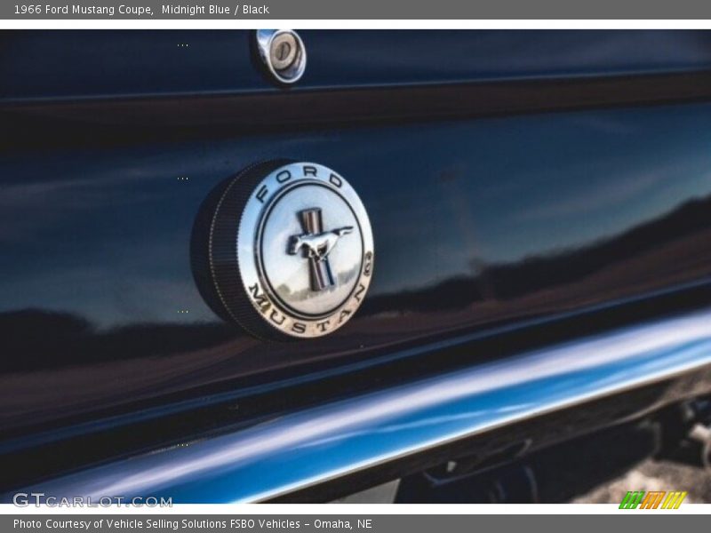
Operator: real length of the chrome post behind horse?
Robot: 1.5 in
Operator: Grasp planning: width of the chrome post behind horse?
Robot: 0.4 in
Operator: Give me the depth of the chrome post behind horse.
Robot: 29.8 in
